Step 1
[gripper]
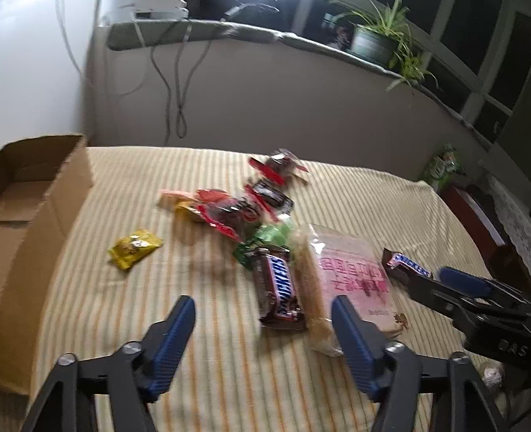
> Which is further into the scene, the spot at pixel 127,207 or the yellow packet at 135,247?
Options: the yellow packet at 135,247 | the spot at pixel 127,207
the spot at pixel 127,207
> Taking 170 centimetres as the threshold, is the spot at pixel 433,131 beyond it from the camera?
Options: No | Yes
No
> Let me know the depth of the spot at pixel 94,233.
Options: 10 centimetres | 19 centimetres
19 centimetres
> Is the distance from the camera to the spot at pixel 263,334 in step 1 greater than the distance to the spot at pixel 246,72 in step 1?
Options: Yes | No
No
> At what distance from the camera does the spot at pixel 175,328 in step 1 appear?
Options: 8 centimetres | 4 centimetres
8 centimetres
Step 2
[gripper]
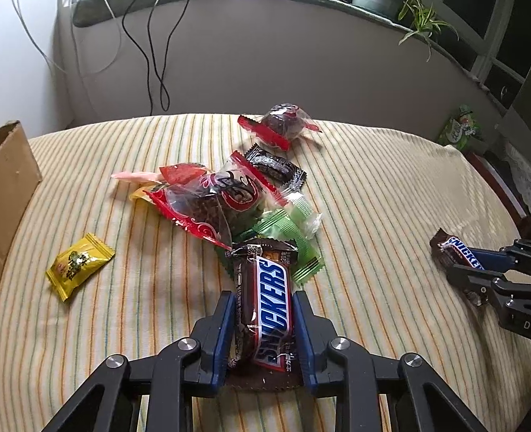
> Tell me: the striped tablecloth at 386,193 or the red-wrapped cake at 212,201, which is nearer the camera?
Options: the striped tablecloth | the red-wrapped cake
the red-wrapped cake
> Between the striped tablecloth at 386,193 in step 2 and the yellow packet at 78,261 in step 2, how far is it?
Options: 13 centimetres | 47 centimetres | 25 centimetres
25 centimetres
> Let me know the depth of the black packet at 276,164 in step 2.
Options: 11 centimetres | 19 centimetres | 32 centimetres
19 centimetres
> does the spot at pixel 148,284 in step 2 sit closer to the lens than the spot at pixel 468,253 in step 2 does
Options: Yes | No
Yes
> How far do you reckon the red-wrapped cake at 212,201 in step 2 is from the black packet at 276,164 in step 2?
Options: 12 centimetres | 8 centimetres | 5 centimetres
8 centimetres
